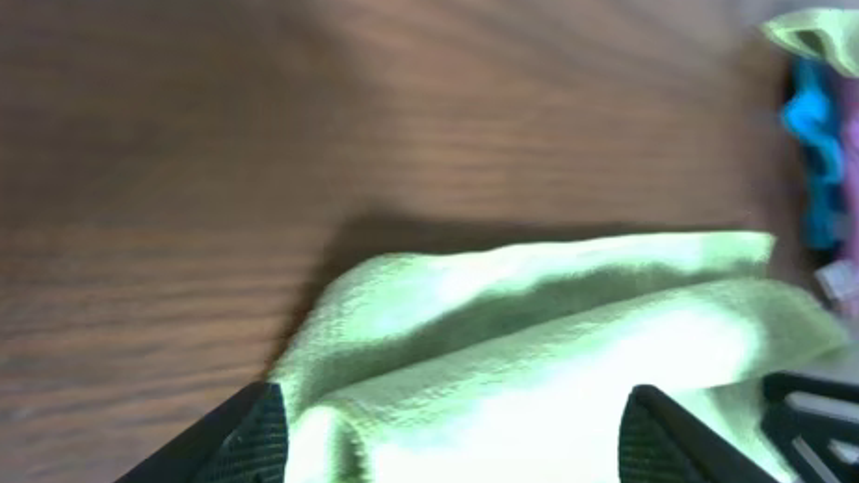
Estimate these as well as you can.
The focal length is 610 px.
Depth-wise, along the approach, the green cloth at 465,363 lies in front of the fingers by 0.067 meters.
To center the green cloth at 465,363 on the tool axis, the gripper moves 0.006 meters to the right and 0.048 meters down.
